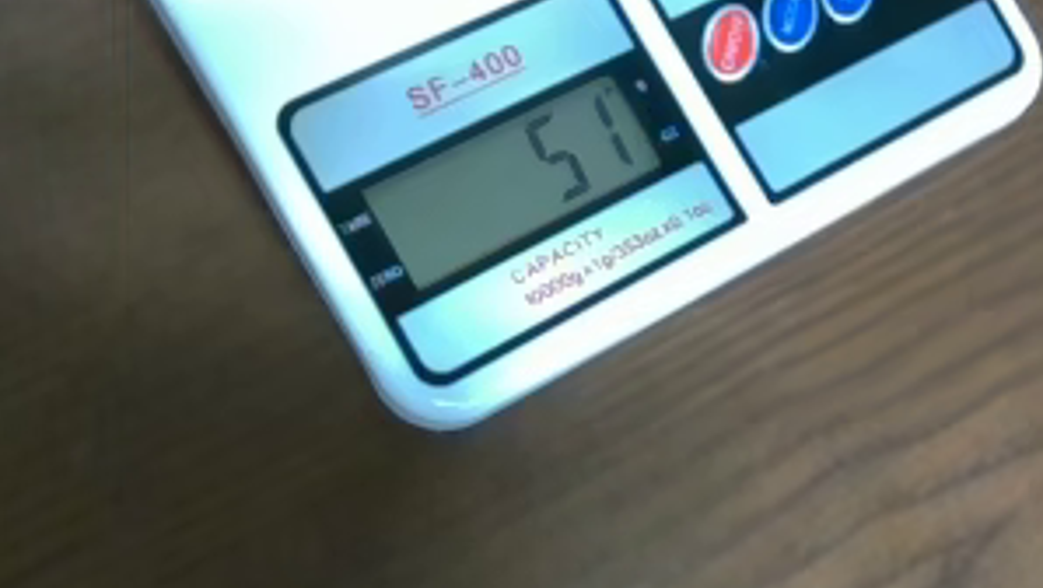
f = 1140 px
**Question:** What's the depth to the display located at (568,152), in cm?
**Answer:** The display located at (568,152) appears at a camera distance of 20.4 cm.

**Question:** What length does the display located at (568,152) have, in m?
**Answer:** In the real world, the longest dimension of the display located at (568,152) is about 0.050 m.

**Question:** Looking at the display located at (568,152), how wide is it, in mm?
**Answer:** The display located at (568,152) is approximately 20 mm in width.

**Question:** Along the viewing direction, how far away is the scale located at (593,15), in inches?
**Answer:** Looking through the camera, the scale located at (593,15) is about 8.3 in away.

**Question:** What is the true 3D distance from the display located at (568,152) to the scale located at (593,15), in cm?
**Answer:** From the display located at (568,152) to the scale located at (593,15) it is 2.7 cm.

